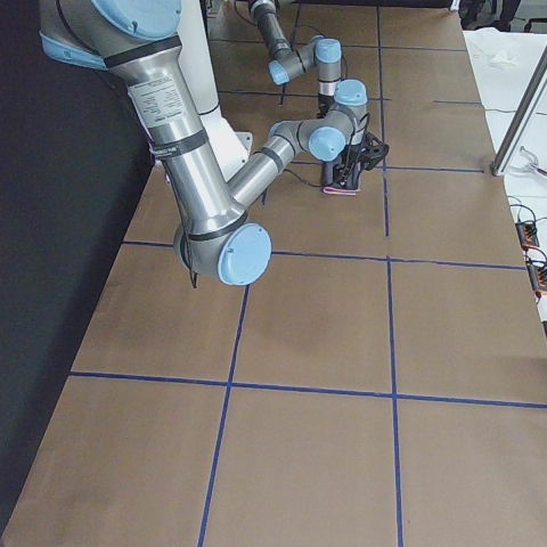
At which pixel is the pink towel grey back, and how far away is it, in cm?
(345, 192), 139.4 cm
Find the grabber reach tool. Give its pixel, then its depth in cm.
(530, 161), 162.7 cm
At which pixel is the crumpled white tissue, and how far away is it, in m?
(500, 60), 2.036 m
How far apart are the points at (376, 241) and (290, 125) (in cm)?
43.9
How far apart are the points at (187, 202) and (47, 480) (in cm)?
69.3
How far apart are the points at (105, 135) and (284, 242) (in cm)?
63.9
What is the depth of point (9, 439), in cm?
99.0
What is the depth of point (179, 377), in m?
1.03
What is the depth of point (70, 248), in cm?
115.3
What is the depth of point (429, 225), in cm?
131.1
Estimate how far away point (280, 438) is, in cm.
95.2
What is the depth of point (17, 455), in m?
1.02
